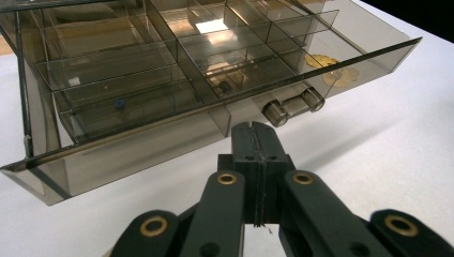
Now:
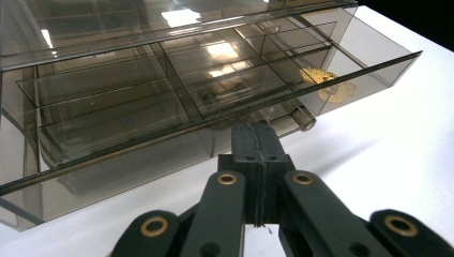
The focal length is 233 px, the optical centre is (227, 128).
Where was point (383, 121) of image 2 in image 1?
[368, 93]
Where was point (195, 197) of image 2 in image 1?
[188, 153]
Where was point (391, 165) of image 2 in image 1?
[373, 129]
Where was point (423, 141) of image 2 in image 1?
[405, 110]
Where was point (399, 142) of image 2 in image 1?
[382, 110]
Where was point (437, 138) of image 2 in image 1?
[418, 107]
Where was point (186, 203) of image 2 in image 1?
[180, 158]
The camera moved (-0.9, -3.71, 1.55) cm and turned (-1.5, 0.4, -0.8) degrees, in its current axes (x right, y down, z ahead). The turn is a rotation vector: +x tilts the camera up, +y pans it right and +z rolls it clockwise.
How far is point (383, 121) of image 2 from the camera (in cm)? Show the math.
Same point in image 1: (368, 93)
Lens distortion: small
Corrected for the turn = (368, 93) rotated by (1.5, -0.4, 0.8) degrees = (367, 89)
Disparity in y = 89 - 121 = -32 px
Pixels from centre = 89 - 128 = -39 px
Depth = (focal length · move down - pixels from centre · move ahead) / disparity = (233 · (-3.71) - (-39) · 1.55) / (-32) = (-864.43 - (-60.45)) / (-32) = -803.98 / (-32) = 25.1 cm
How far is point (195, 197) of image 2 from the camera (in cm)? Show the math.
Same point in image 1: (188, 153)
Lens distortion: small
Corrected for the turn = (188, 153) rotated by (1.5, -0.4, 0.8) degrees = (186, 146)
Disparity in y = 146 - 197 = -51 px
Pixels from centre = 146 - 128 = 18 px
Depth = (focal length · move down - pixels from centre · move ahead) / disparity = (233 · (-3.71) - 18 · 1.55) / (-51) = (-864.43 - 27.9) / (-51) = -892.33 / (-51) = 17.5 cm
